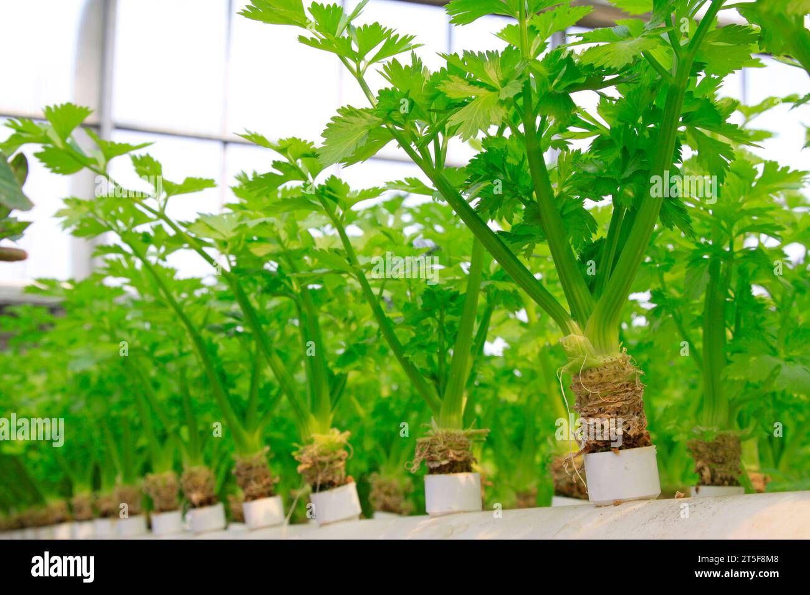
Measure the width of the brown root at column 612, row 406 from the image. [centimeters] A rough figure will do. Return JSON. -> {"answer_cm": 4}
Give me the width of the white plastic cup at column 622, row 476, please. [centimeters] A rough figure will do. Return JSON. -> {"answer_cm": 4}
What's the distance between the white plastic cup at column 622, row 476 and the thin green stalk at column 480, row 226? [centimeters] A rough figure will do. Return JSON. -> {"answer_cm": 17}
